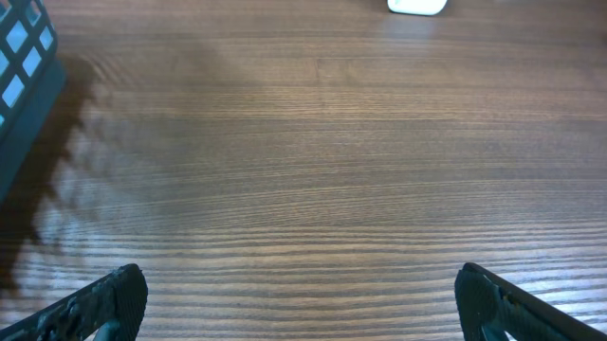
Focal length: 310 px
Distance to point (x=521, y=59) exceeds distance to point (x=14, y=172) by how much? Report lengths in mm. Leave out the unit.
175
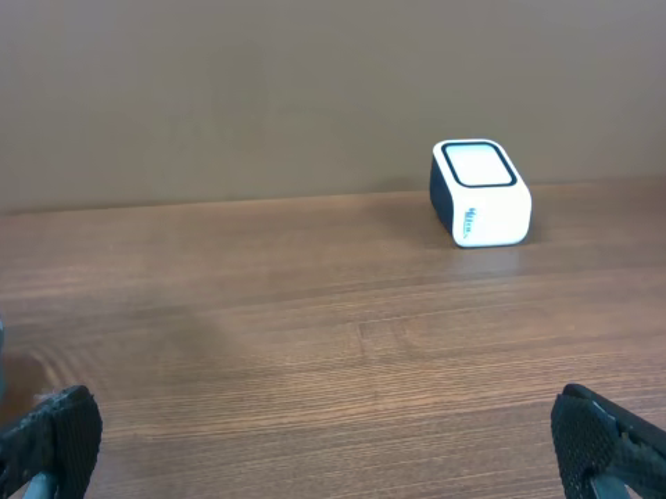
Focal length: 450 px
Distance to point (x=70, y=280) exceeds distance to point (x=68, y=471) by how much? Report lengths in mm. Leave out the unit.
368
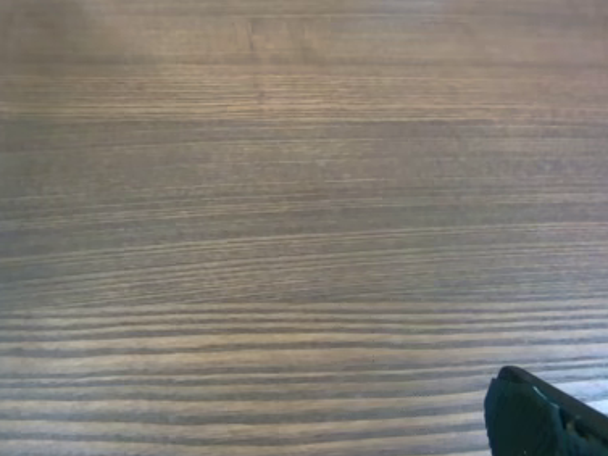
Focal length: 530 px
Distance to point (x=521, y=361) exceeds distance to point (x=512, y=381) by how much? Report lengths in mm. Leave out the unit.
172
